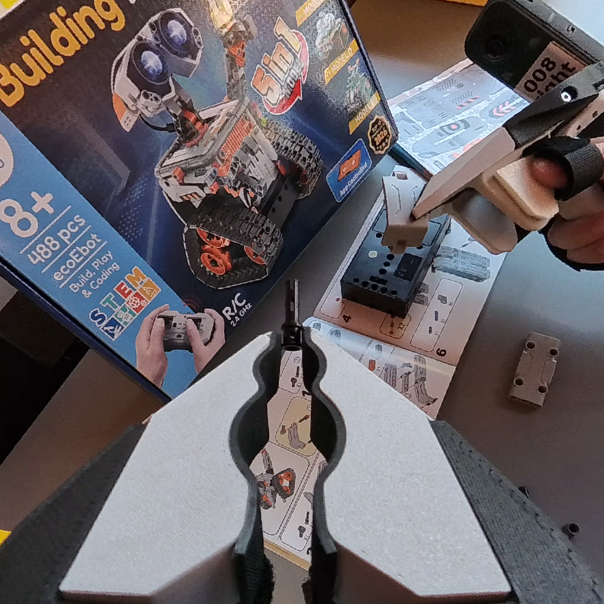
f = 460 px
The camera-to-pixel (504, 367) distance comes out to 34.8cm.
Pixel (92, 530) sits 6.8cm from the camera.
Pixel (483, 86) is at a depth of 51.6cm.
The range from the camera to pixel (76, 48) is 28.5cm.
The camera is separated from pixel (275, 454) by 33.1cm.
